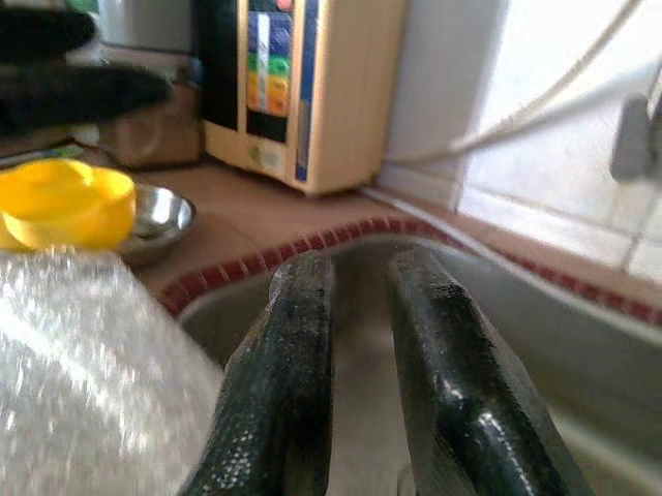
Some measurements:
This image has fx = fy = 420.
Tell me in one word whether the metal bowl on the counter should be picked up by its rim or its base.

Rim

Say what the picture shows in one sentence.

The picture shows a gripper's dark fingers over a grey sink-like basin beside a counter holding a yellow item, a metal bowl and a cream-coloured appliance.

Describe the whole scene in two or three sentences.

Two dark gripper fingers reach over a grey basin that looks like a sink, set into a brown counter with a dark red tiled edge. On the counter to the left are a yellow item and a shiny metal bowl, with a cream-coloured appliance bearing a colourful label behind them. White tiles cover the wall on the right, and a translucent, shiny surface fills the lower left corner.

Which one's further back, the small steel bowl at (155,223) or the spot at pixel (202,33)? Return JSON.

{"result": "spot at pixel (202,33)"}

